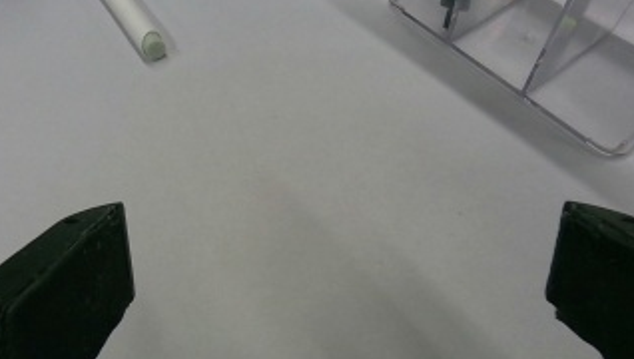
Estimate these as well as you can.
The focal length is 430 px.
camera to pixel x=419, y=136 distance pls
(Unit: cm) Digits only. 18
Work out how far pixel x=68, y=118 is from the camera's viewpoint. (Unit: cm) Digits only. 19
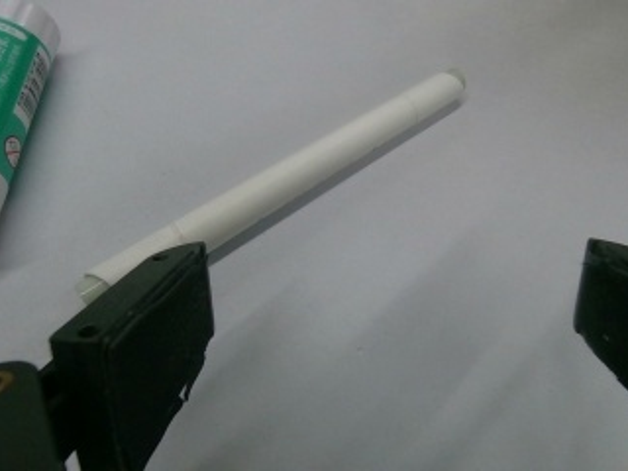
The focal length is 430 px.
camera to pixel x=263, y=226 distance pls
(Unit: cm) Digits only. 14
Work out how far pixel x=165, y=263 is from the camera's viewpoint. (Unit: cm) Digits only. 8
